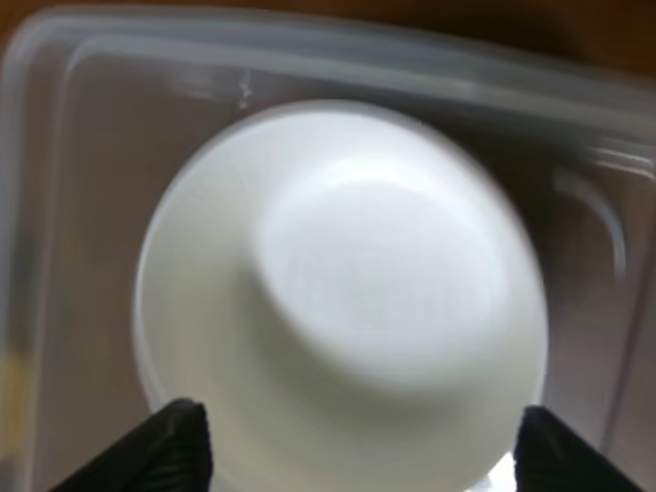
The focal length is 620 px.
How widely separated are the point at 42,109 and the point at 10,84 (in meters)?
0.022

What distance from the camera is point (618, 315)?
0.199 metres

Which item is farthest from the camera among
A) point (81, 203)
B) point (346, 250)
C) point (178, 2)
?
point (81, 203)

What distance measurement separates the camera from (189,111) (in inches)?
9.90

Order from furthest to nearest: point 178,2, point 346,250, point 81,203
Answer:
point 81,203 → point 178,2 → point 346,250

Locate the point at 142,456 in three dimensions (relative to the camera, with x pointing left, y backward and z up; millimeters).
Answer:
(24, -81, -27)

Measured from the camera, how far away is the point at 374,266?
0.165 m

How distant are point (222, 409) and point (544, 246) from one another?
11.7cm

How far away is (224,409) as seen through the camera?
0.194 meters

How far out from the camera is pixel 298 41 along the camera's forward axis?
0.228 metres

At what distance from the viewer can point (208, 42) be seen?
0.243 meters

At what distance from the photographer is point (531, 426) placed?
9.1cm

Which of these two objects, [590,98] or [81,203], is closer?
[590,98]

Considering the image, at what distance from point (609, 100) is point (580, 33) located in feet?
0.076

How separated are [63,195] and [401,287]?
0.187m

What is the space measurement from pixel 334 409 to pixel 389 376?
2.4 centimetres

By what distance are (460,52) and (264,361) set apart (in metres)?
0.120

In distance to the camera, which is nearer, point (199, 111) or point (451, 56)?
point (451, 56)

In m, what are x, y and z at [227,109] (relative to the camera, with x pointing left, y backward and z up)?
(0.039, -0.244, 0.054)

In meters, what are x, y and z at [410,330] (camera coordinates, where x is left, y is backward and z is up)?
(-0.023, -0.169, -0.023)

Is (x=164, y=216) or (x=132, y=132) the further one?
(x=132, y=132)

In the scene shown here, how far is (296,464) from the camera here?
193 mm

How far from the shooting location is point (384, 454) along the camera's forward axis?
0.181m
